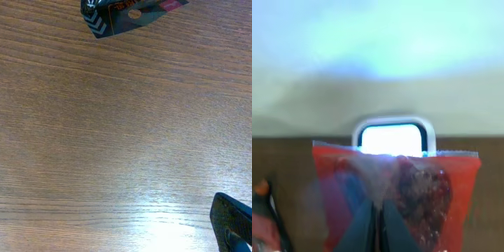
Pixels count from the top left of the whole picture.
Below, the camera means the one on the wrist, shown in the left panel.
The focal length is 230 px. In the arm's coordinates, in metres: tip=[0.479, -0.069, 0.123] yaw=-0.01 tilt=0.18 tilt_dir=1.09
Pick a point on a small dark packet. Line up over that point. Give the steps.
Small dark packet: at (129, 10)
Where the gripper would land: (90, 121)
Error right in the picture ~ 0.031 m
Error up in the picture ~ 0.094 m
Picture right, in the arm's axes = (cos(yaw), sin(yaw)) = (cos(-0.01), sin(-0.01)) = (1.000, -0.010)
Picture up, in the arm's axes = (-sin(yaw), cos(yaw)) = (0.010, 1.000)
Move = error right * picture right + error up * picture up = 0.031 * (1.000, -0.010) + 0.094 * (0.010, 1.000) = (0.032, 0.094) m
New position = tip + move = (0.479, -0.069) + (0.032, 0.094) = (0.511, 0.025) m
Length of the move = sqrt(0.032**2 + 0.094**2) = 0.099 m
Lined up to begin with (within 0.02 m)? 0.099 >= 0.02, so no
